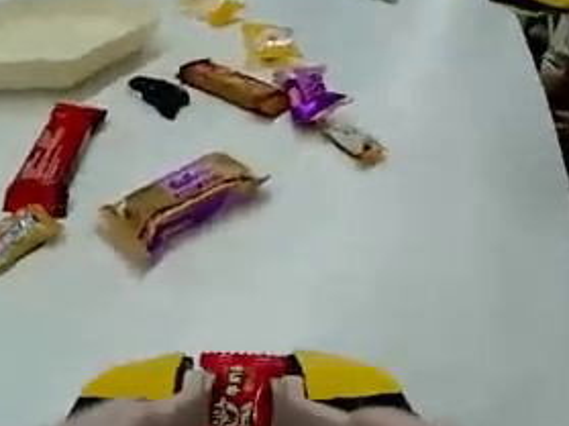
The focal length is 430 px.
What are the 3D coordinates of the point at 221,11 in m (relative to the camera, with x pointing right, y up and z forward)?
(-0.065, 0.216, 0.423)

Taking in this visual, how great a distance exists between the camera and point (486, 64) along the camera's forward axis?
47.1 cm

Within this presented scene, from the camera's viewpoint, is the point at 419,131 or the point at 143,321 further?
the point at 419,131

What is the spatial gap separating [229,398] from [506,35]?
0.719m

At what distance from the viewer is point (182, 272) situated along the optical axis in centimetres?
18.7

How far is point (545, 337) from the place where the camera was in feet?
0.607

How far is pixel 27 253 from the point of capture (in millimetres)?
175

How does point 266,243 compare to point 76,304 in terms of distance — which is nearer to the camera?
point 76,304

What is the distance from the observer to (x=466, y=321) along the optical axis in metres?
0.189

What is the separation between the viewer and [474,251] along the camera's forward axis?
22.4cm

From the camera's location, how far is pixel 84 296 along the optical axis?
0.167m

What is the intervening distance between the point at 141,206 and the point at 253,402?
0.109 metres

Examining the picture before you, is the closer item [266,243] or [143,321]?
[143,321]

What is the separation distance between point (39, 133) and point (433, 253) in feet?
0.812

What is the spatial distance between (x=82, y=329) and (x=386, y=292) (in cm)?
13.4

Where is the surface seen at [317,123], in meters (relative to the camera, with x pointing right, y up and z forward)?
(0.023, 0.061, 0.291)

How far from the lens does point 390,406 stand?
8.0 cm

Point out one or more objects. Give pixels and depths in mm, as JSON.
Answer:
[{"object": "brown bar", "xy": [233, 86], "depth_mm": 296}, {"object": "cream shallow container", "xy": [45, 37], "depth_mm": 342}, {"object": "red bar", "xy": [56, 155], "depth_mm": 208}, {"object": "small orange packet", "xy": [13, 239], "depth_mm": 169}, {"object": "gold-and-purple packet", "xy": [182, 200], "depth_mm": 193}, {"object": "purple wrapper", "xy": [311, 92], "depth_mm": 289}]
